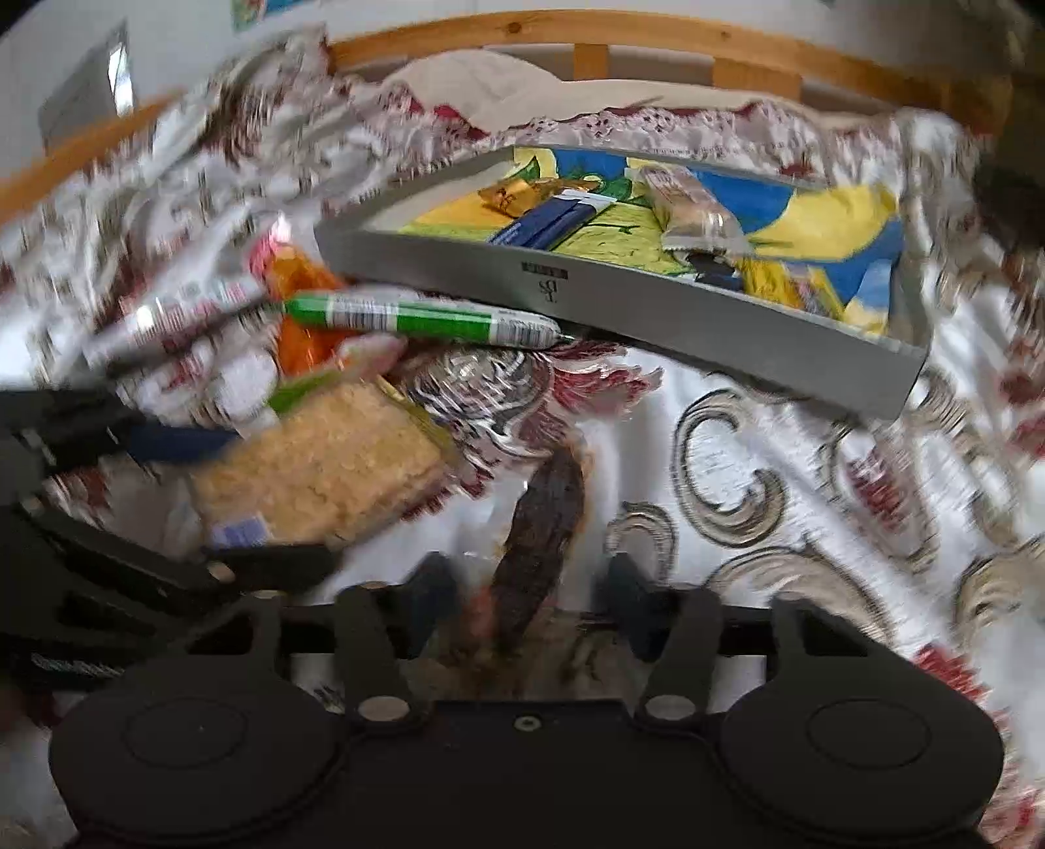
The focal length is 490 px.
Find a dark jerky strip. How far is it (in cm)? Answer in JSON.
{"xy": [546, 520], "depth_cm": 16.8}
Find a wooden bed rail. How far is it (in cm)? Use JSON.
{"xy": [752, 60], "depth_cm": 42.0}
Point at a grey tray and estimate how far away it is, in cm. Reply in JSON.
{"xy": [810, 354], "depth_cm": 16.6}
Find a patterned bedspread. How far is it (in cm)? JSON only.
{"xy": [908, 526], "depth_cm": 15.3}
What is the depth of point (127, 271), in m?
0.30
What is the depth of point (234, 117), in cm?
42.7
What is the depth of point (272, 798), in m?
0.04
